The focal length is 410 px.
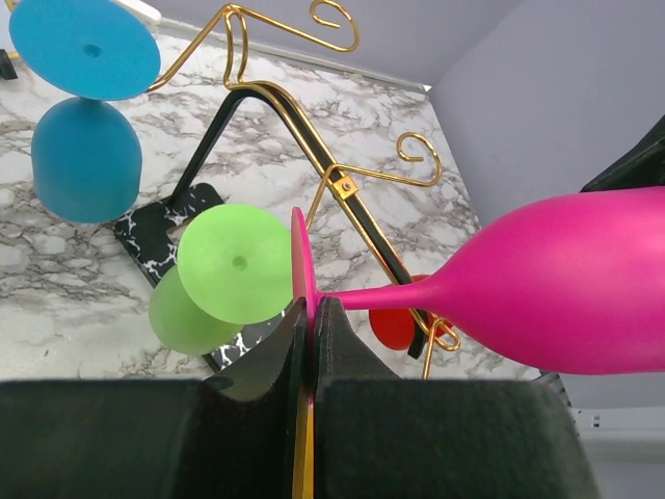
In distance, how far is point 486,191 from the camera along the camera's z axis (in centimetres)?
95.0

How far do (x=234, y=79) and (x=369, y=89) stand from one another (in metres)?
0.33

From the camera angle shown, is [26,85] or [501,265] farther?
[26,85]

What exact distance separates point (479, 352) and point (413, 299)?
26.27 inches

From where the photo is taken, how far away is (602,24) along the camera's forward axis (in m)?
0.74

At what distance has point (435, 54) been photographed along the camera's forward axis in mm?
937

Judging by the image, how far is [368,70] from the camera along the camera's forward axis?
91.0 cm

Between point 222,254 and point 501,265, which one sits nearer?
point 501,265

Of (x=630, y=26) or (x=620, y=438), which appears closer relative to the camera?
(x=620, y=438)

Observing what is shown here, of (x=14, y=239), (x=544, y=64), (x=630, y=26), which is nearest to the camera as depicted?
(x=14, y=239)

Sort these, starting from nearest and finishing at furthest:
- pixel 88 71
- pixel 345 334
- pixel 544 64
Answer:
pixel 345 334 → pixel 88 71 → pixel 544 64

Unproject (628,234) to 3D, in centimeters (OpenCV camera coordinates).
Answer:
(10.6, -0.7, 14.6)

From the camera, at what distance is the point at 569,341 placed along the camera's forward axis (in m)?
0.15

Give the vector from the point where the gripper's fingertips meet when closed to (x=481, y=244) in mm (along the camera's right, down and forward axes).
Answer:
(66, -23, 16)

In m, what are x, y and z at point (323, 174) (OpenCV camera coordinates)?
(-0.010, -0.062, 0.313)

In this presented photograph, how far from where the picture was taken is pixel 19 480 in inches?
1.16

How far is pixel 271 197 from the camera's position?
0.63 metres

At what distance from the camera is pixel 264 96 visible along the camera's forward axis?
315 mm

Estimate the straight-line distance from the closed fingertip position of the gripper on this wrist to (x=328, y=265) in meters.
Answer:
0.49

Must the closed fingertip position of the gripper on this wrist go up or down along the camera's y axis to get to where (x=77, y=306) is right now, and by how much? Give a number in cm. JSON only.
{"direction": "down", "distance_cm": 3.6}

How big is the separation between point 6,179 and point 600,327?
1.811ft

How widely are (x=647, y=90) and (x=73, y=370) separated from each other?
0.94 metres

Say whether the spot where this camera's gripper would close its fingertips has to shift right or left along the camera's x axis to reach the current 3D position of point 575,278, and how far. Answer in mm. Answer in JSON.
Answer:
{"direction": "right", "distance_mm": 93}

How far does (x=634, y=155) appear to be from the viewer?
0.22 metres

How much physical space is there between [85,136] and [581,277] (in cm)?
31.4

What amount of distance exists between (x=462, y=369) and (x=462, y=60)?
0.72m

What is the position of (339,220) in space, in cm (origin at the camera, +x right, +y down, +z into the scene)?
(0.5, -5.8, 69.0)
